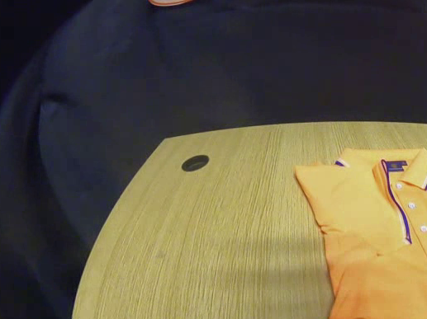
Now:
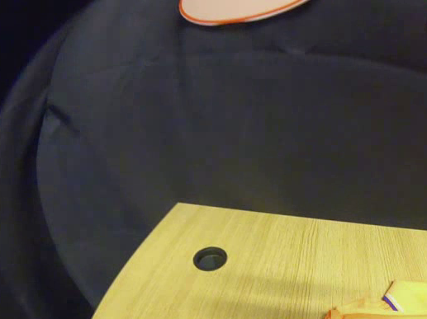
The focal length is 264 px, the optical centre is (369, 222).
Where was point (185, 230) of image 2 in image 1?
[174, 152]
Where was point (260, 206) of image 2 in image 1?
[234, 123]
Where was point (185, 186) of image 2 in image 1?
[170, 122]
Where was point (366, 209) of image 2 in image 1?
[318, 110]
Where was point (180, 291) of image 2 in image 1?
[172, 188]
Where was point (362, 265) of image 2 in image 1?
[318, 147]
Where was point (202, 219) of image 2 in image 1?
[187, 142]
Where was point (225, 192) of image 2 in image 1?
[205, 118]
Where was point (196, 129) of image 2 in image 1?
[177, 74]
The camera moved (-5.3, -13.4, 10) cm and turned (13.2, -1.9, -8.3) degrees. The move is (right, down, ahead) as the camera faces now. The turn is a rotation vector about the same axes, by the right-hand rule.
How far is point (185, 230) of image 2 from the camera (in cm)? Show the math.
Same point in image 1: (174, 152)
Lens distortion: too large to triangulate
Estimated depth: about 37.6 cm
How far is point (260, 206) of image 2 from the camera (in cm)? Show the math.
Same point in image 1: (234, 123)
Lens distortion: too large to triangulate
Estimated depth: about 44.8 cm
